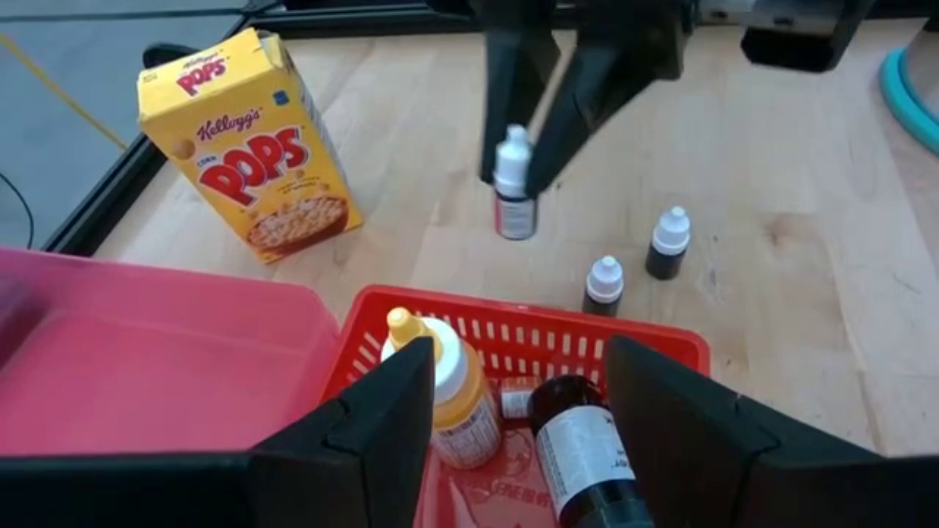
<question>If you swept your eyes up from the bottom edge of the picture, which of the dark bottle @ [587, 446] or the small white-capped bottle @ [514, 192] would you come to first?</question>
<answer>the dark bottle</answer>
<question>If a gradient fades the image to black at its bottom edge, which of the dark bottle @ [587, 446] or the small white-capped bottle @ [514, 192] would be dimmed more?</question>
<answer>the dark bottle</answer>
